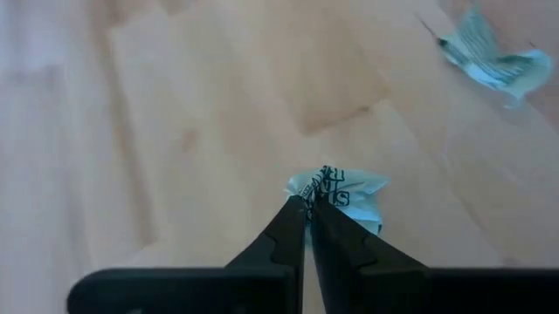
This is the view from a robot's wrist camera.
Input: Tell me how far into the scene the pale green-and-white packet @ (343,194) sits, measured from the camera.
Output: 11.7 centimeters
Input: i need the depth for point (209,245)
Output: 13.3 centimeters
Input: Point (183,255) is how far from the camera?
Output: 13.5 centimeters
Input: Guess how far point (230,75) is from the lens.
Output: 16.0 centimeters
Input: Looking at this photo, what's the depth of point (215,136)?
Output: 15.1 centimeters
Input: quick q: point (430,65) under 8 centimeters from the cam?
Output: No
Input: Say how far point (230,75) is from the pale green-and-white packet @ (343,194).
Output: 9.4 centimeters
